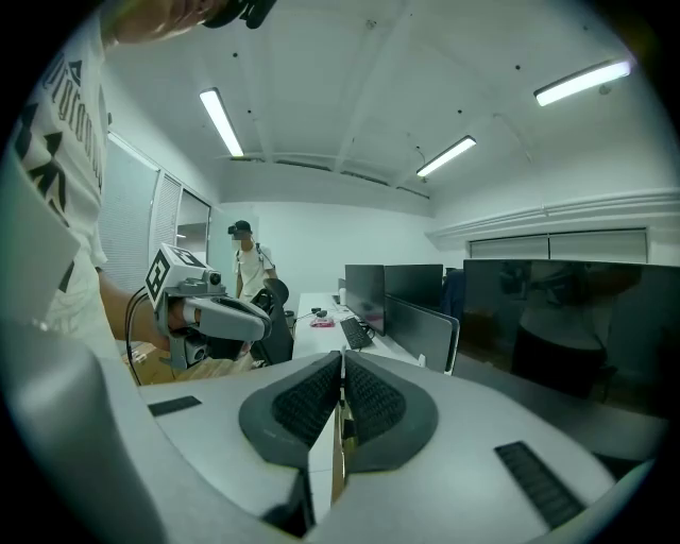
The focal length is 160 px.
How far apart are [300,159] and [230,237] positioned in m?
2.29

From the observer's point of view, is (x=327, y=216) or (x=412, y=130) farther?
(x=327, y=216)

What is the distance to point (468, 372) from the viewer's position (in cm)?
26.0

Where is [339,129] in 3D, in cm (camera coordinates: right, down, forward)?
(-7.6, -248.4, 221.9)

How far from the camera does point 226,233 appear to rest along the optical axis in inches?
101.78

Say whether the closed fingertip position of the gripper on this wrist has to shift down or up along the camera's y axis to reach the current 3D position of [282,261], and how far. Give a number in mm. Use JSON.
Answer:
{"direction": "up", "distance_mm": 255}

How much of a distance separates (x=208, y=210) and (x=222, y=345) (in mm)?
3482

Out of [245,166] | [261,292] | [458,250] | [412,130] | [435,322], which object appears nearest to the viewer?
[435,322]

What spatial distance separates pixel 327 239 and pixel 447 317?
9.369 feet

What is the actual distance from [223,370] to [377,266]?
2047mm

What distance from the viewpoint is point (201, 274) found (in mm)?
190

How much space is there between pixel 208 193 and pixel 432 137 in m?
4.13

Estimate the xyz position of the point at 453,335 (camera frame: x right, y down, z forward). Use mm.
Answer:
(409, 235, 509)

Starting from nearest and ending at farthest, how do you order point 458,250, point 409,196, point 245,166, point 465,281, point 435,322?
point 465,281, point 435,322, point 245,166, point 458,250, point 409,196

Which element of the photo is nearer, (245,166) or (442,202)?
(245,166)

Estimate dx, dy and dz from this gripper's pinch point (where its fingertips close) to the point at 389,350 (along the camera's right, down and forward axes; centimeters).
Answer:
(25.6, 37.3, 70.3)

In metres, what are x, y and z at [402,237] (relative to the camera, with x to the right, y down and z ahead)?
(1.392, -0.839, 3.649)

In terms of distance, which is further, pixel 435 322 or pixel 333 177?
pixel 333 177

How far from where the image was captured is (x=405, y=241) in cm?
366.3

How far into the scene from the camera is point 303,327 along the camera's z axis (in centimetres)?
112.1

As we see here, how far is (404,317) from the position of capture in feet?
2.64

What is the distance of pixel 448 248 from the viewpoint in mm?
3646

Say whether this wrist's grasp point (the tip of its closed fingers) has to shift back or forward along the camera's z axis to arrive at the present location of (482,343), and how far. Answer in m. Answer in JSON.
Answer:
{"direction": "forward", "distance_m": 0.131}

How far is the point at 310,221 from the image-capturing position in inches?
122.77

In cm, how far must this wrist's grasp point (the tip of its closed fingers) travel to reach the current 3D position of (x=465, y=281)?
31.4

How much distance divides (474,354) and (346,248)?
309.7 cm

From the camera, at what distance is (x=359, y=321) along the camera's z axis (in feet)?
4.01
